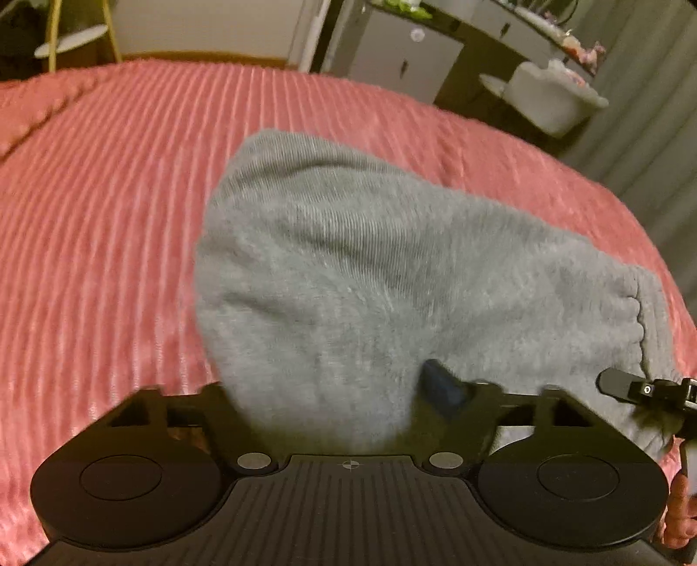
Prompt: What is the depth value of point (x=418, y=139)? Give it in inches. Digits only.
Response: 12

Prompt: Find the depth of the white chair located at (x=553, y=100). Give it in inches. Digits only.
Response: 38

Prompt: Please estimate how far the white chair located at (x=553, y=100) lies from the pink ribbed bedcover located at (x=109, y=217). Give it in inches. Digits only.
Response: 57

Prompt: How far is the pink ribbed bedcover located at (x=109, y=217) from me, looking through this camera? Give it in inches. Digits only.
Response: 6

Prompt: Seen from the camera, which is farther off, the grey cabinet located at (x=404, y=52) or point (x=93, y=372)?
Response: grey cabinet located at (x=404, y=52)

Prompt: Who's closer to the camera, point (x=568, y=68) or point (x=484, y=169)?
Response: point (x=484, y=169)

